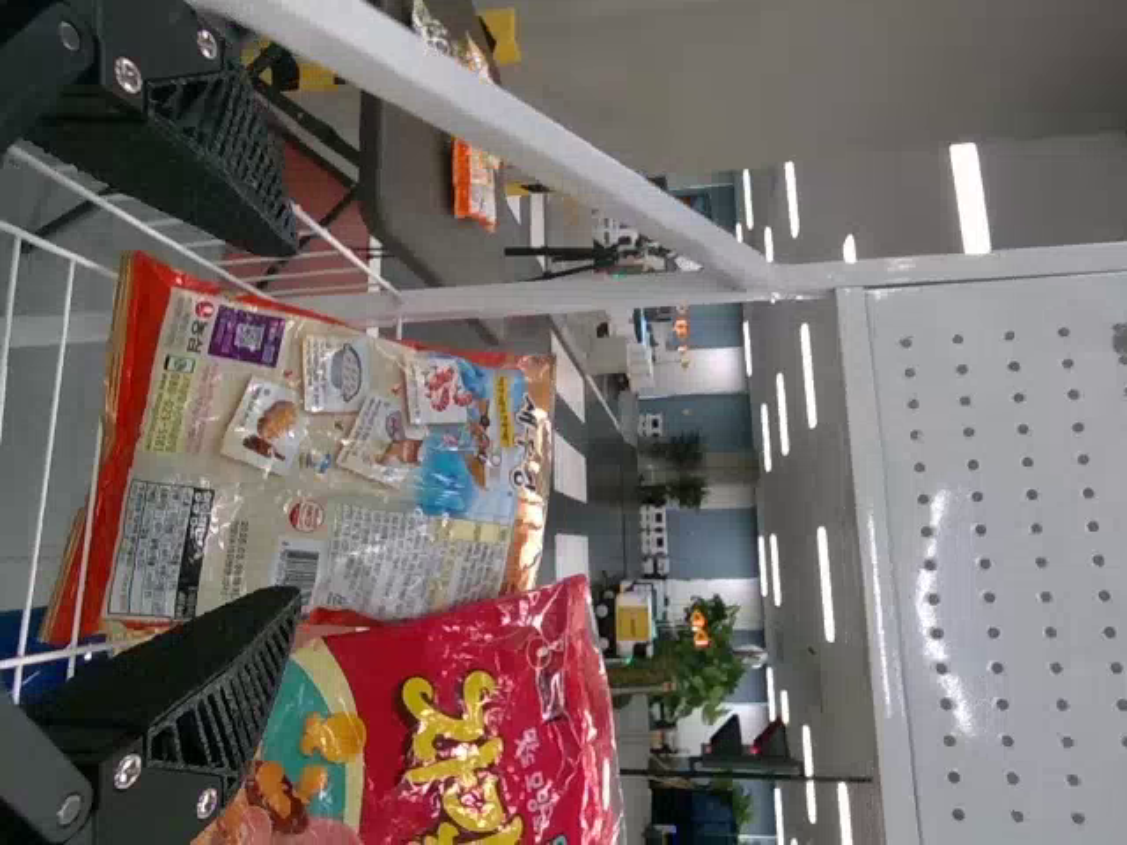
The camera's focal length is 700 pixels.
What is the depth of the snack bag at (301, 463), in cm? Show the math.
True span ≈ 20.4 cm
Opposite edges: (104, 443), (547, 490)
Span in the image = √((547 − 104)² + (490 − 443)²) = 445 px
Distance from the camera = focal length × true span ÷ span in the image = 700 × 20.4 ÷ 445 = 32.1 cm
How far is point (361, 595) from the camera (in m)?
0.324
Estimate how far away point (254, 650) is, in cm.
12.1
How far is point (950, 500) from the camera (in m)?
0.353
